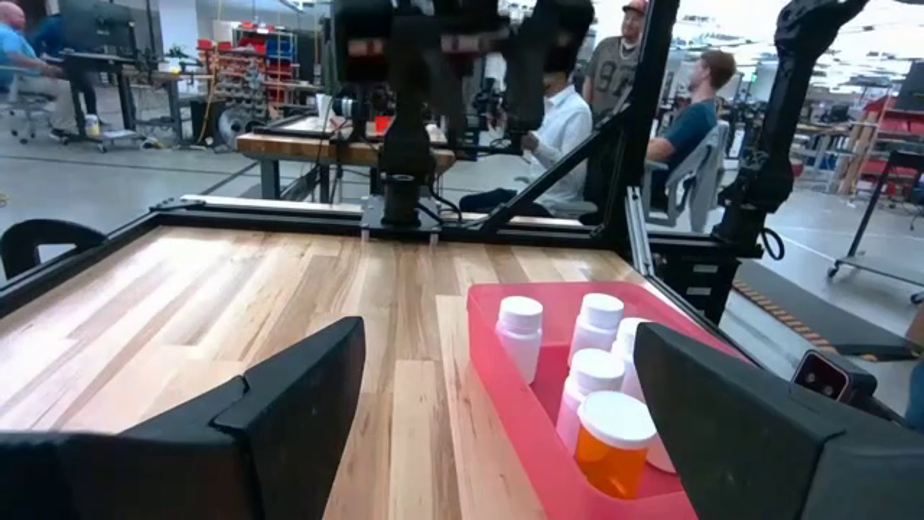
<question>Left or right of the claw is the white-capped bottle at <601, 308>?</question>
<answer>Right</answer>
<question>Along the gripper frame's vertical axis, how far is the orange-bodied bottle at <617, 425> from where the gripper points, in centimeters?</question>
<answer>13 cm down</answer>
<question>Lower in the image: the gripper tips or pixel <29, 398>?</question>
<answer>Pixel <29, 398></answer>
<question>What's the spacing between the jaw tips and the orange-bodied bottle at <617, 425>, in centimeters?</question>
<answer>20 cm</answer>
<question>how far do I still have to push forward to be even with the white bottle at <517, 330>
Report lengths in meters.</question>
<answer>0.25 m</answer>
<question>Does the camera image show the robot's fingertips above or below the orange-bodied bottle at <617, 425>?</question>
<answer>Above</answer>
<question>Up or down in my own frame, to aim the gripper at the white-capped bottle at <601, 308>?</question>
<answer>Down</answer>
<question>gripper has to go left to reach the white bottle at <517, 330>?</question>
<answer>No</answer>
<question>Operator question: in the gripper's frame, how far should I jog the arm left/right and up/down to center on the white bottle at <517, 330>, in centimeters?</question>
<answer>3 cm right, 13 cm down</answer>
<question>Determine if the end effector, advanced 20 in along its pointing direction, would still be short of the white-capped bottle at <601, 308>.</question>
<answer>No</answer>
